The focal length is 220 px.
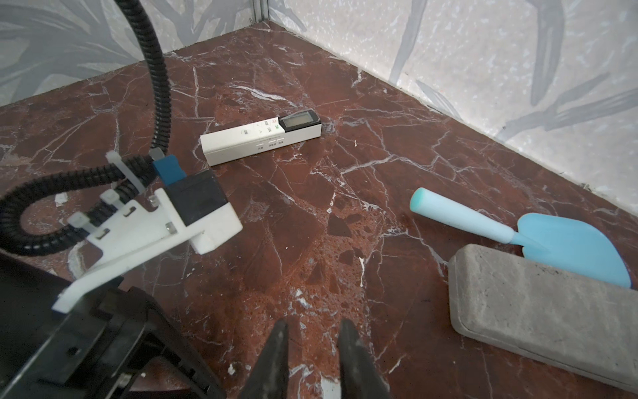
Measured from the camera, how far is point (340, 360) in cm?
8.1

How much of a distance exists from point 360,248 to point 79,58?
0.587 m

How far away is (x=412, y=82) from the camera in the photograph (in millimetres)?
411

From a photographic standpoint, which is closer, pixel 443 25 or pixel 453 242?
pixel 453 242

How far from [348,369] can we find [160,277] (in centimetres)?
20.6

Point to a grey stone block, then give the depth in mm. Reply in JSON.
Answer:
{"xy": [538, 308], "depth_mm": 172}

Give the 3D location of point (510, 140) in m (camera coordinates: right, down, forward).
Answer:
(0.312, -0.089, 0.349)

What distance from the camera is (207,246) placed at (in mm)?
142

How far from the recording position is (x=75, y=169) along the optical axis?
0.889 ft

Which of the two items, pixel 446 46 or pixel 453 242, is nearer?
pixel 453 242

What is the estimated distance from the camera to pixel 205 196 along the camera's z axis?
142mm

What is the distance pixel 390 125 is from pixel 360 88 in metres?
0.097

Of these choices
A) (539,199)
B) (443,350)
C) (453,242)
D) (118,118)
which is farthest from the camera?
(118,118)

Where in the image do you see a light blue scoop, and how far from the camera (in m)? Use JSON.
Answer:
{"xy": [569, 248], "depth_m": 0.222}

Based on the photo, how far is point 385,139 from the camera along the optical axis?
32.1 cm

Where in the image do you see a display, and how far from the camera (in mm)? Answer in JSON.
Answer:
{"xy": [300, 120], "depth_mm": 297}

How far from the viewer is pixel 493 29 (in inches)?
11.91

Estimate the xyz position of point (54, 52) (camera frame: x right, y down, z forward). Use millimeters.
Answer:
(-443, -242, 388)

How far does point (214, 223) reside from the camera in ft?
0.472

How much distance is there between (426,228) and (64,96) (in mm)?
546
